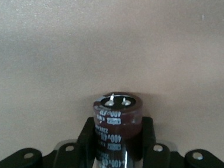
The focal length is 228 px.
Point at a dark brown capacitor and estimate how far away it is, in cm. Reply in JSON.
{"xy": [115, 135], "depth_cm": 12.2}
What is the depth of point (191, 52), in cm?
14.3
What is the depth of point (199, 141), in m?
0.16
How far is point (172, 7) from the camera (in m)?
0.14
